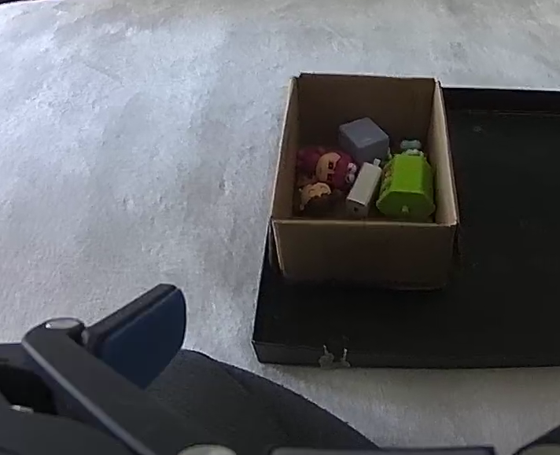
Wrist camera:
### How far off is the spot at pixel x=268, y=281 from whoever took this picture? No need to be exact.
It's roughly 519 mm from the lens.

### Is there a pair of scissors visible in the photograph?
No, there is not.

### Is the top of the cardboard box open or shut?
Open

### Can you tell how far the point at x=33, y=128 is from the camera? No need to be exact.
About 735 mm.

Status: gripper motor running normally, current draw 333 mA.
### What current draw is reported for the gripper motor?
333 mA

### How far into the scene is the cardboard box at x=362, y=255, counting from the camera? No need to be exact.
Around 471 mm.

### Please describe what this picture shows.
A cardboard box holding several small colourful objects rests on a black tray on a pale surface, with parts of a dark gripper visible in the foreground.

